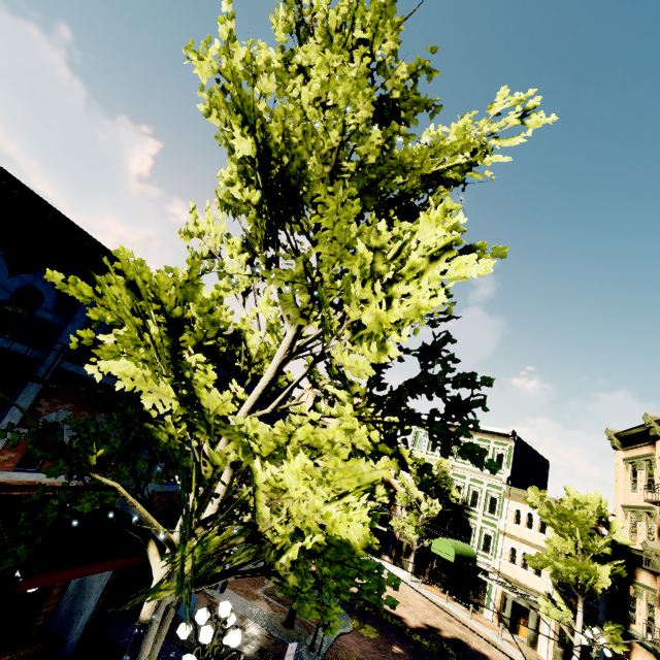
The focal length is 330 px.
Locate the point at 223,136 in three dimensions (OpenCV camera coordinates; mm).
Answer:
(-2187, -3962, 6762)

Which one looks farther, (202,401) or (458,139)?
(458,139)

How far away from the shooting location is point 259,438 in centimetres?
458

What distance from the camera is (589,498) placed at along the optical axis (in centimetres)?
2028

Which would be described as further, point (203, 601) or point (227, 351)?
point (203, 601)

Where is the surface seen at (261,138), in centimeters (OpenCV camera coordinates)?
(-124, -345, 595)

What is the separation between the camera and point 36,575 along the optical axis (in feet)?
20.4

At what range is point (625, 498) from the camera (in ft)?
71.4

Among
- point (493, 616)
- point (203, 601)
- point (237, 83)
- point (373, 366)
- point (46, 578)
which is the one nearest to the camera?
point (373, 366)

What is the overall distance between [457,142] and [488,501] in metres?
30.8

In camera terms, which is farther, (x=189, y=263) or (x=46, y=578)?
(x=46, y=578)

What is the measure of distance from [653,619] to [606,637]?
2.60m

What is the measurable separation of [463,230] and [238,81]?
4.61 meters

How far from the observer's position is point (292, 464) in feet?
13.0

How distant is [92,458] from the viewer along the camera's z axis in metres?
4.60

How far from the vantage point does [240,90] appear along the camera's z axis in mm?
5715

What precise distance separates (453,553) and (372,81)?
98.4 feet

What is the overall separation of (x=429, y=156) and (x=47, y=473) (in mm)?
9284

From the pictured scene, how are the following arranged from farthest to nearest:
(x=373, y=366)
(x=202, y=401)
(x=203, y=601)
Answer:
(x=203, y=601) → (x=373, y=366) → (x=202, y=401)

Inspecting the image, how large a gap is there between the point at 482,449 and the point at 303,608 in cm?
358

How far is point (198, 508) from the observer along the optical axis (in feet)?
18.6

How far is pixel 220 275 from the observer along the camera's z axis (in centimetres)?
956

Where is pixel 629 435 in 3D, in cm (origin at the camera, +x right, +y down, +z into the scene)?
(1999, 705, 2202)
